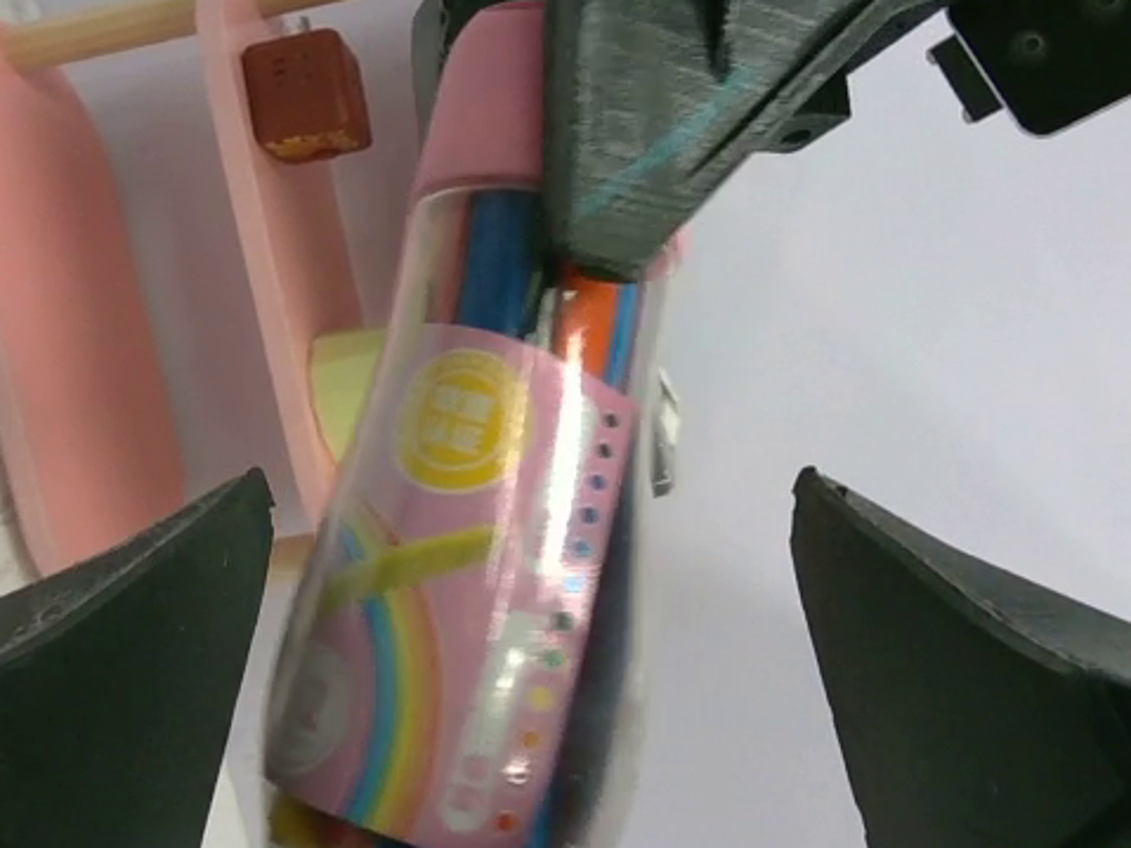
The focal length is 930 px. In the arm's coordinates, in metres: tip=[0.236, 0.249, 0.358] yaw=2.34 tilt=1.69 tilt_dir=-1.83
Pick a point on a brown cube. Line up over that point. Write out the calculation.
Brown cube: pixel (310, 112)
Going straight down, the gripper lands: left of the image
Gap right in the image ≈ -0.072 m, ignoring height (the point only appears right of the landing spot because of the viewpoint)
Gap up in the image ≈ 0.398 m
Image right, in the arm's axes = (cos(yaw), sin(yaw)) = (cos(2.34), sin(2.34)) = (-0.696, 0.718)
Image up, in the arm's axes = (-sin(yaw), cos(yaw)) = (-0.718, -0.696)
Move = gap right * image right + gap up * image up = -0.072 * (-0.696, 0.718) + 0.398 * (-0.718, -0.696) = (-0.236, -0.329) m
Target = tip + move = (0.236, 0.249) + (-0.236, -0.329) = (0.000, -0.080) m
Length of the move = sqrt((-0.236)^2 + (-0.329)^2) = 0.405 m
Lined up before the move (within 0.02 m)? 0.405 >= 0.02, so no
